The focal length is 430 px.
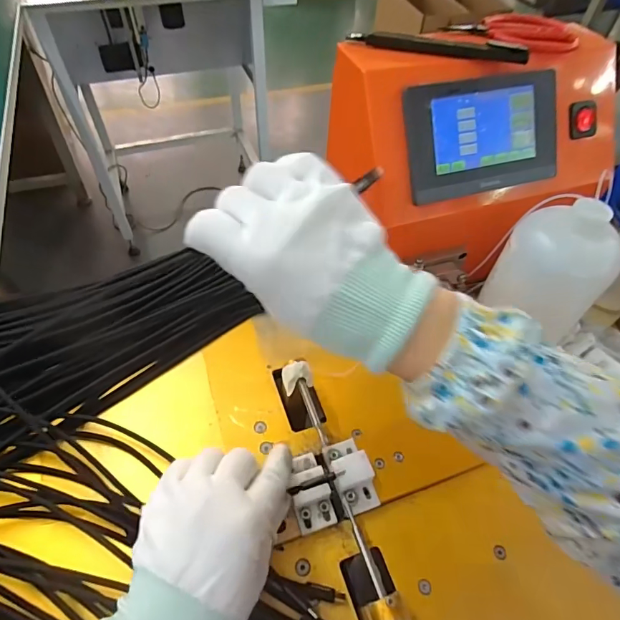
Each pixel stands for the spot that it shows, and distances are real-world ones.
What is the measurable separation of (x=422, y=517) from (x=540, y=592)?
0.09 meters

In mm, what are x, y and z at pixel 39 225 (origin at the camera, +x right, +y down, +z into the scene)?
(-986, -309, 1553)

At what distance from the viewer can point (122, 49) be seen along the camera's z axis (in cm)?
110.2

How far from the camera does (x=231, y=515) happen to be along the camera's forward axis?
0.734ft

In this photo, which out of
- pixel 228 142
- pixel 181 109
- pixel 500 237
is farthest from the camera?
pixel 181 109

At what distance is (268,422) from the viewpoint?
345 millimetres

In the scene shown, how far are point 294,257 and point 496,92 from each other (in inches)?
9.94

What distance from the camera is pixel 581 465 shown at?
0.644 ft

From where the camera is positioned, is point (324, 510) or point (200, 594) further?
point (324, 510)

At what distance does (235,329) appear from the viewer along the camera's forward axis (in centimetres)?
39.5

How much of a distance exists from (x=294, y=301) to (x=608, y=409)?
0.15 meters

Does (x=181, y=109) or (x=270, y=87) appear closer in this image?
(x=270, y=87)

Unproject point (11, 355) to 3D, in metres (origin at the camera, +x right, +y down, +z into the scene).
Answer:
(-0.232, 0.035, 0.331)

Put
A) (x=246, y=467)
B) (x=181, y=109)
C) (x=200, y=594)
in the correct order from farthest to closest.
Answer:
1. (x=181, y=109)
2. (x=246, y=467)
3. (x=200, y=594)

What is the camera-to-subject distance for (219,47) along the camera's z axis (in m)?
1.30

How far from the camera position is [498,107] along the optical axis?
0.34 meters

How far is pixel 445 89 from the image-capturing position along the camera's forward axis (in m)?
0.32

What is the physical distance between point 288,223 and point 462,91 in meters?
0.22

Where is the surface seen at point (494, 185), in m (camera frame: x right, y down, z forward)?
(0.151, -0.102, 0.349)

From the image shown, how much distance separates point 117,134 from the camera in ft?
7.22

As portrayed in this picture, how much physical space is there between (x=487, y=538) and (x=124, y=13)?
1.28m

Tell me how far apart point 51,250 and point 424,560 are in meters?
1.74

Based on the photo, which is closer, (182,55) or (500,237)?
(500,237)
